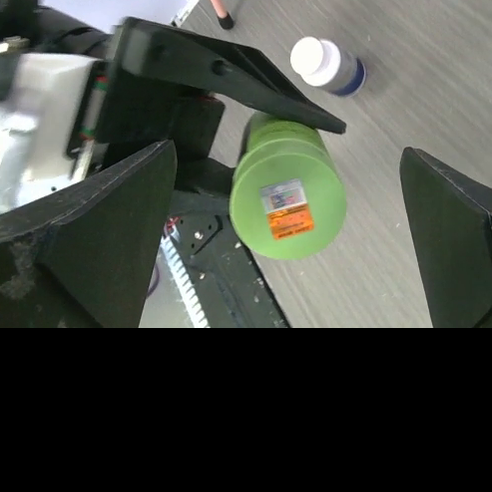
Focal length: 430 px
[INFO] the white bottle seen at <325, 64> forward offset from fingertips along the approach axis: 0.230 meters
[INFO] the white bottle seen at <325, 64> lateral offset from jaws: right: 0.036 meters
